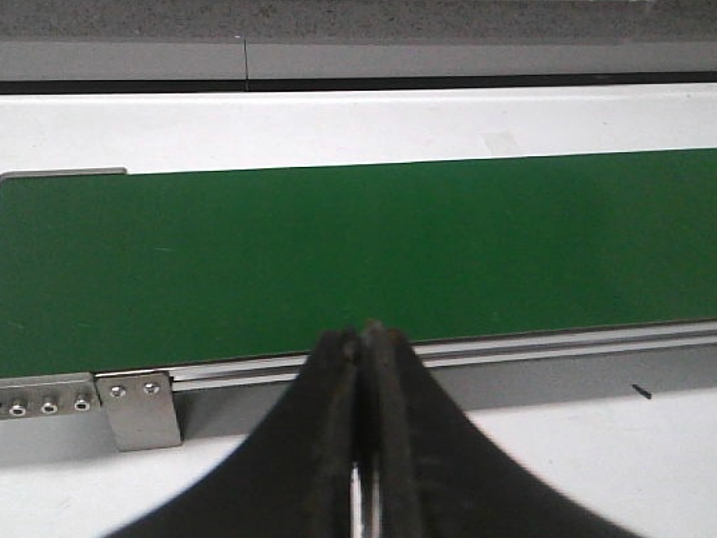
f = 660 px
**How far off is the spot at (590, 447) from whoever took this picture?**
It's about 39.4 centimetres away.

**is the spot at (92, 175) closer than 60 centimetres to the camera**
yep

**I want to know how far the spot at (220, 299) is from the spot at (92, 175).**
Roughly 13.6 centimetres in a straight line.

